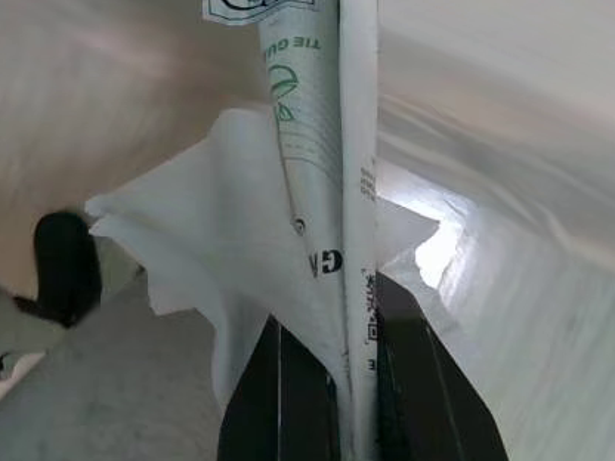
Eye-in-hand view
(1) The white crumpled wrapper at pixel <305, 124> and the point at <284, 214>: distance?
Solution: ~15 mm.
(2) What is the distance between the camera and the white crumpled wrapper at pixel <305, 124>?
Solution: ~94 mm.
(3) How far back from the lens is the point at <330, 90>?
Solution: ~96 mm.
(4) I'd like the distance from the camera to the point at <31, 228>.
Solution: ~656 mm.
